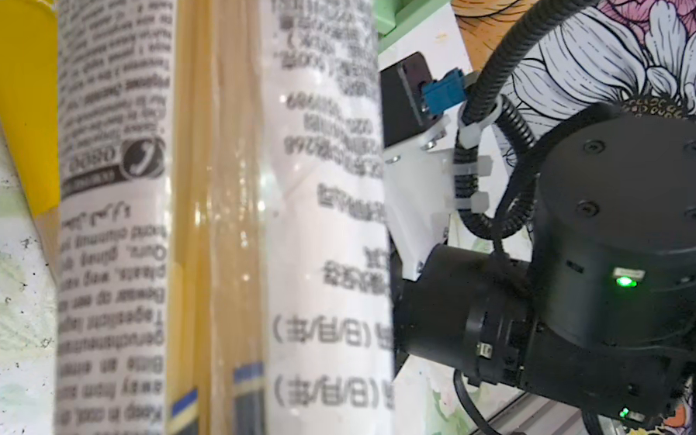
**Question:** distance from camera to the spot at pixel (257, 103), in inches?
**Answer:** Maybe 2.9 inches.

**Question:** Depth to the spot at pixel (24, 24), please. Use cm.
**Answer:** 29.2 centimeters from the camera.

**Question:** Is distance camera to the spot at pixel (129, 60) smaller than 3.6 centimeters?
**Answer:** No

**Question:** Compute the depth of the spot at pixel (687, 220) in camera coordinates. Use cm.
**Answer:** Around 18.1 centimeters.

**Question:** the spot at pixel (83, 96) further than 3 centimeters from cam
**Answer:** Yes

